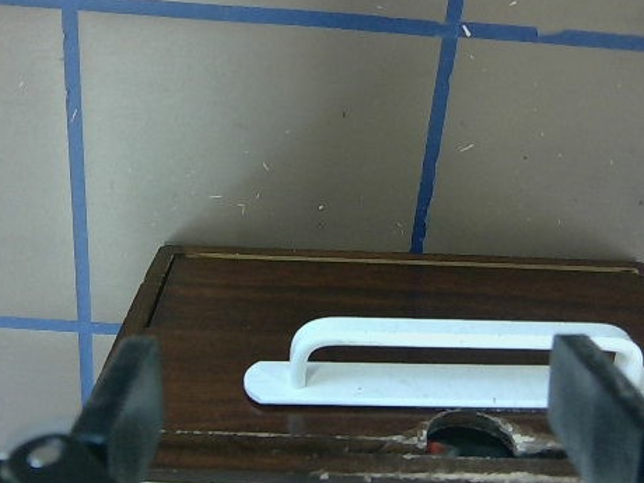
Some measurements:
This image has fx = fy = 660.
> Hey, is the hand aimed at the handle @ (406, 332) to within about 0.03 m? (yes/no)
no
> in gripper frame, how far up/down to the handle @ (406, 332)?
0.058 m down
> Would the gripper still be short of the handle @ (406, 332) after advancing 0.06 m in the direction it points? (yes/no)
yes
